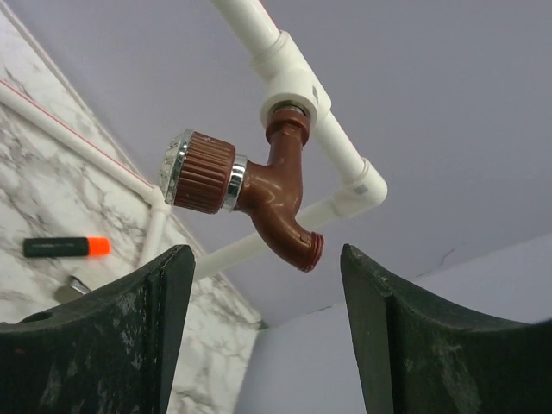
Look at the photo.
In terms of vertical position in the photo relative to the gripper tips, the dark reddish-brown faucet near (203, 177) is further up.
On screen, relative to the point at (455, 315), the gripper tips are higher.
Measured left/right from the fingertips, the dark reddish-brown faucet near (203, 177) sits 27 mm to the left.
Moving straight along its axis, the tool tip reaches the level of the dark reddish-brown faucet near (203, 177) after 27 mm.
